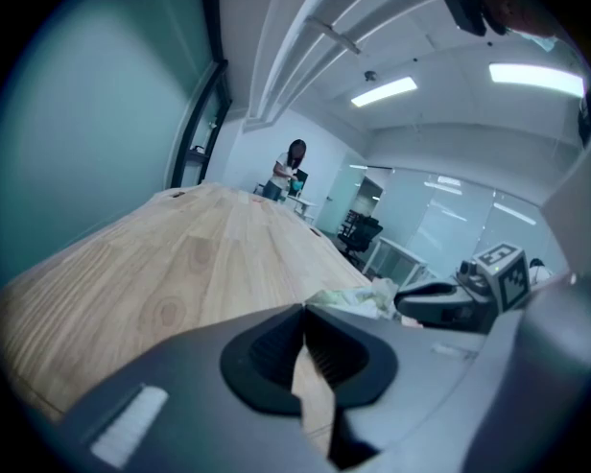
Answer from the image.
(1) Depth-wise, how much farther is the surface at (394,131) than the pack at (357,299)?
a. 0.32 metres b. 0.65 metres c. 2.68 metres d. 1.32 metres
Solution: c
(2) Depth-wise, how much farther is the surface at (400,162) than the surface at (190,317)?
a. 4.03 metres b. 2.60 metres
Solution: b
(3) Depth-wise, how much farther is the surface at (243,177) than the surface at (254,332)?
a. 5.58 metres b. 1.41 metres c. 2.80 metres
Solution: c
(4) Depth-wise, how much farther is the surface at (266,144) than the surface at (205,134)?
a. 0.91 metres b. 0.44 metres c. 0.63 metres d. 1.31 metres
Solution: d
